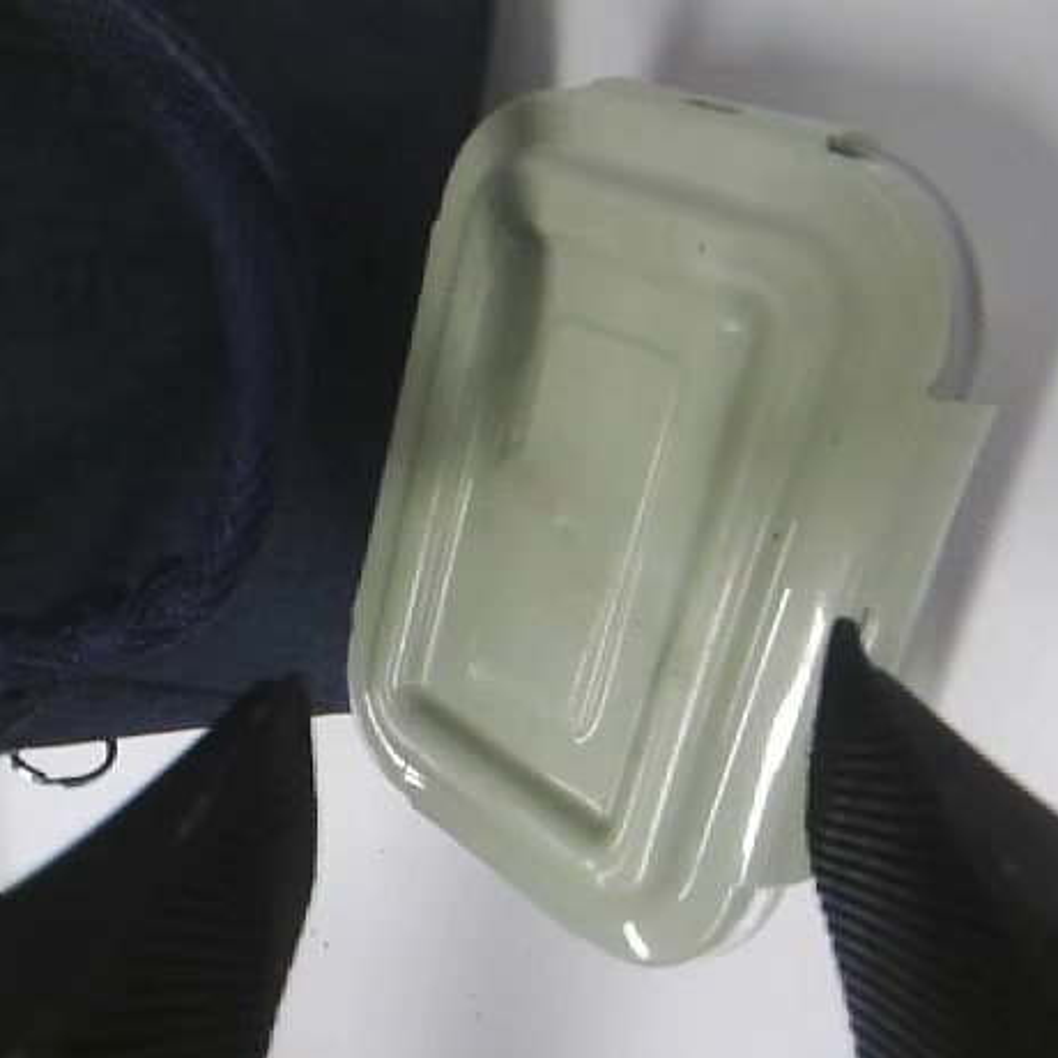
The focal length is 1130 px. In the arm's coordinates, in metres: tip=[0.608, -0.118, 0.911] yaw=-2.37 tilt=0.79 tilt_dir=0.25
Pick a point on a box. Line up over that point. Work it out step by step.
Box: at (661, 553)
Where the gripper would land: (856, 649)
Offset right in the image ≈ -0.031 m
Offset up in the image ≈ 0.014 m
Image right, in the arm's axes = (cos(yaw), sin(yaw)) = (cos(-2.37), sin(-2.37)) = (-0.717, -0.697)
Image up, in the arm's axes = (-sin(yaw), cos(yaw)) = (0.697, -0.717)
Move = offset right × image right + offset up × image up = -0.031 × (-0.717, -0.697) + 0.014 × (0.697, -0.717) = (0.032, 0.012) m
Target = tip + move = (0.608, -0.118) + (0.032, 0.012) = (0.640, -0.106) m
Length of the move = √(0.032² + 0.012²) = 0.034 m
Lined up before moving (within 0.02 m)? 0.034 ≥ 0.02, so no
